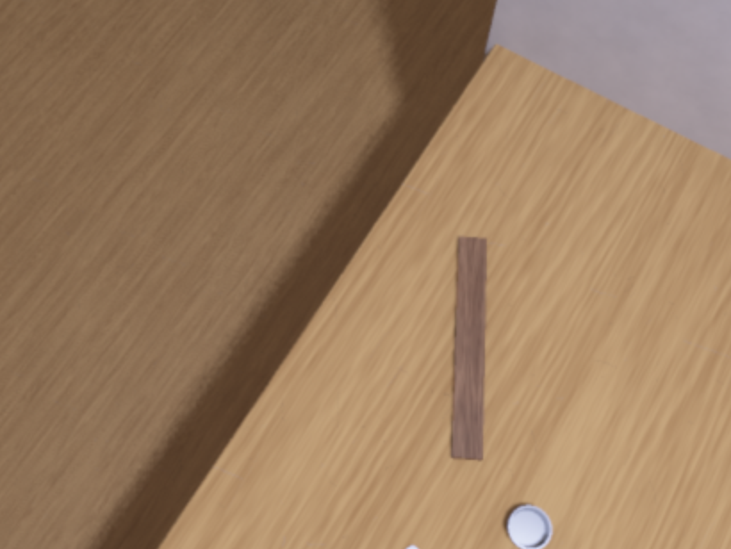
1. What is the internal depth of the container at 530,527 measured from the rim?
~1.5 centimetres
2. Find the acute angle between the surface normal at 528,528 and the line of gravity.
~0°
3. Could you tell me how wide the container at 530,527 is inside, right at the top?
~3.7 centimetres
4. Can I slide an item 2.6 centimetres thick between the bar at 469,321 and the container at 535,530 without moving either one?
yep
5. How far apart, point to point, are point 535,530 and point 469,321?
~21.5 centimetres
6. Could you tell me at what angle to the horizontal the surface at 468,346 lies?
~0°
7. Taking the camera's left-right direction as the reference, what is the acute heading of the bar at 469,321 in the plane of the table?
~86°
